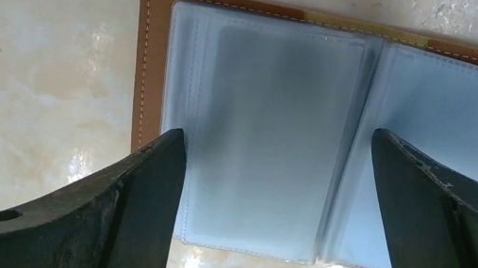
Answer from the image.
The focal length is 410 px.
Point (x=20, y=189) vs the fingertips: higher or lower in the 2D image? Lower.
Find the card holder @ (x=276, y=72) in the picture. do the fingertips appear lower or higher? Lower.
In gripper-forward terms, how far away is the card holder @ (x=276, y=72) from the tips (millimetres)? Approximately 9 mm.
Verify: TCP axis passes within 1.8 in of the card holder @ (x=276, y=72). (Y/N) Y
